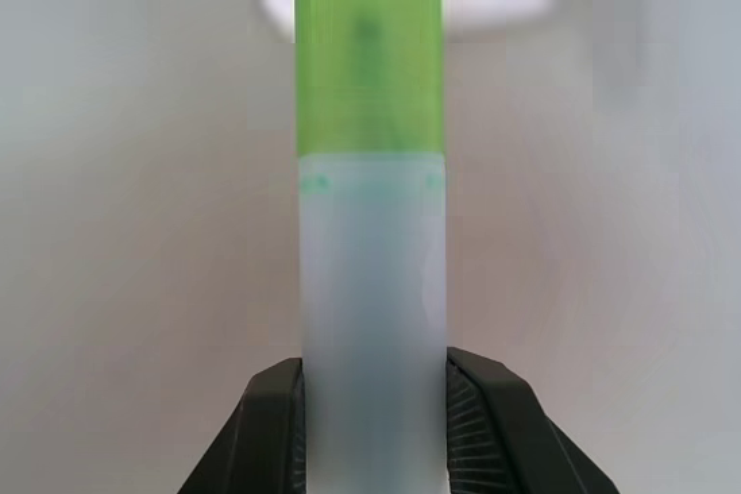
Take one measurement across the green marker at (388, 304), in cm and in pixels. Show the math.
True size ≈ 2.3 cm
Opposite edges: (303, 305), (445, 304)
Size in pixels = √((445 - 303)² + (305 - 304)²) = 142 px
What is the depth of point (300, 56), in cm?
8.2
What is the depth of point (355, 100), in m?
0.078
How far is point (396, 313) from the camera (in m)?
0.082
